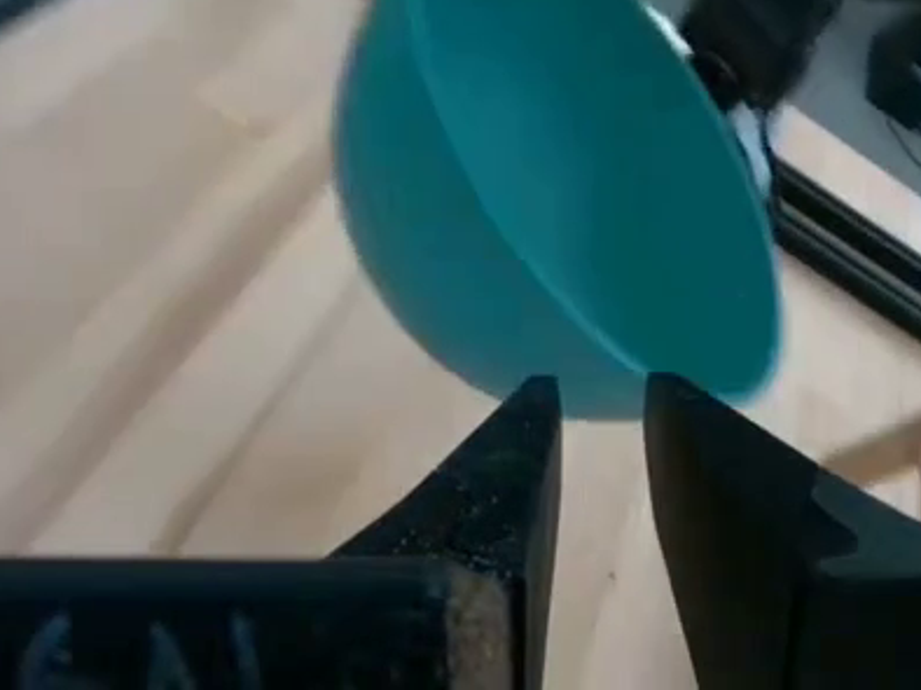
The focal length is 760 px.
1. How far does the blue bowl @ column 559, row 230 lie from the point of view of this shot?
24.5 centimetres
